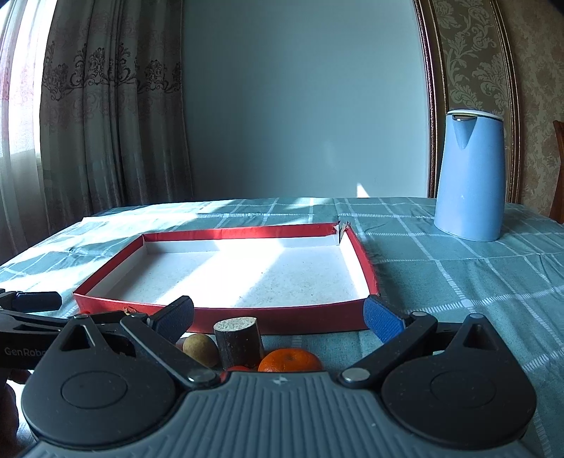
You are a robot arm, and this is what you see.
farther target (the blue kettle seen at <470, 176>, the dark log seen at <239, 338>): the blue kettle
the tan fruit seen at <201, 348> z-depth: 17.8 cm
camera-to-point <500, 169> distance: 32.7 cm
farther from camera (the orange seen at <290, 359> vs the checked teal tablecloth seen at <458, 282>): the checked teal tablecloth
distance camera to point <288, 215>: 54.6 cm
